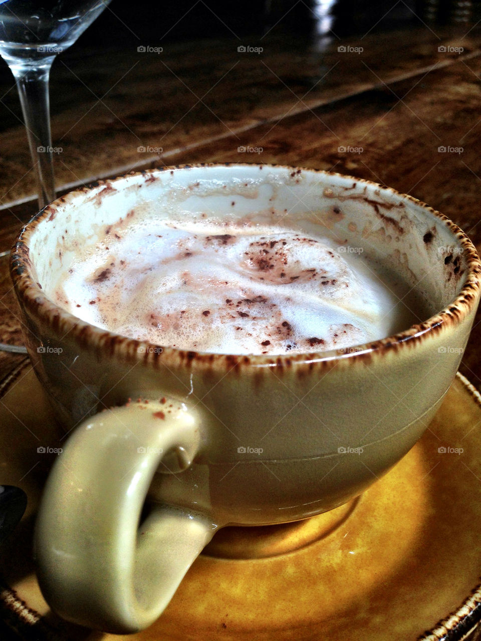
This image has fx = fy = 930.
[request] Find which of the glass stem and the spot at pixel column 89, row 533 lies farther from the camera.
(A) the glass stem (B) the spot at pixel column 89, row 533
[reply] A
[request] Is the coffee drink in front of the cup handle, as seen from the camera?
(A) Yes (B) No
[reply] B
[request] The glass stem located at column 38, row 120 to the coffee drink located at column 228, row 287, how far?
(A) 0.119 meters (B) 0.227 meters
[reply] A
